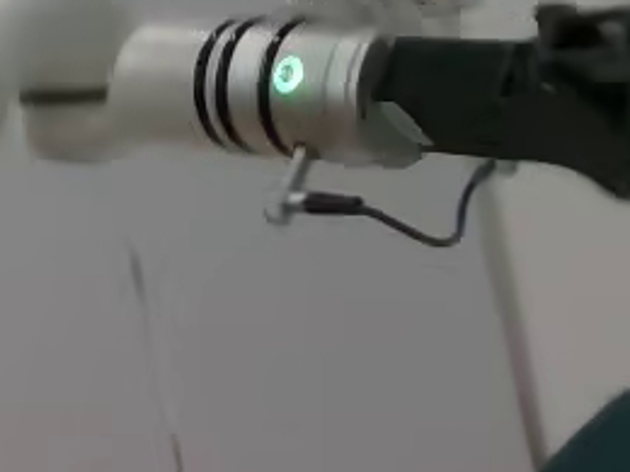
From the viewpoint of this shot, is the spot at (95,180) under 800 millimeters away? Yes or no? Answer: no
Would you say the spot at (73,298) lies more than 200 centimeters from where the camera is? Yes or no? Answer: no
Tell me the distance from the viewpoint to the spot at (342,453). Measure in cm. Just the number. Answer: 159.3
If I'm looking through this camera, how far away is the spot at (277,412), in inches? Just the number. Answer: 62.3
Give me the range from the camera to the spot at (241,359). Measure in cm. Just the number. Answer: 157.2
